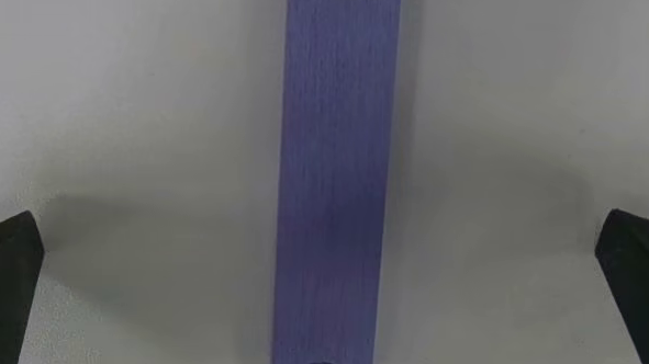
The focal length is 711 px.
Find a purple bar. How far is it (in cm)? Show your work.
Position in the image: (338, 162)
Opposite edges: (280, 162), (388, 168)
Size in the image = √((388 − 280)² + (168 − 162)²) = 108 px
Physical size ≈ 1.8 cm
Depth = focal length × physical size ÷ size in the image = 711 × 1.8 ÷ 108 = 11.8 cm
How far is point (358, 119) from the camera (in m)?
0.115
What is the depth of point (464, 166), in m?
0.126
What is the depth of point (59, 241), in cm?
12.9
